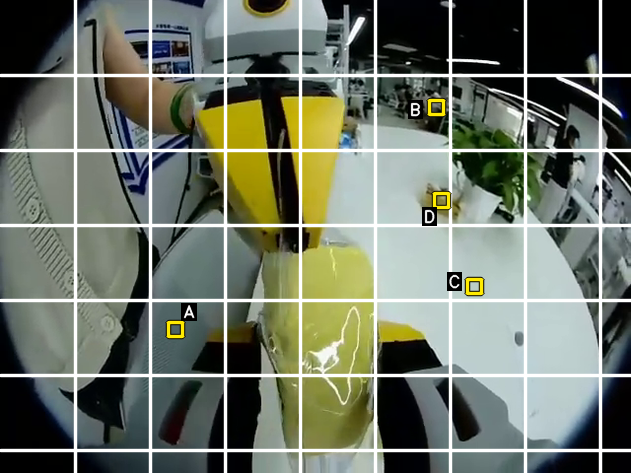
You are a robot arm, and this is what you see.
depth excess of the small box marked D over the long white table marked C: 18.1 cm
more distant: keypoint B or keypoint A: keypoint B
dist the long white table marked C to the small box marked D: 29.3 cm
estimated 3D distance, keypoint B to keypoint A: 613.0 cm
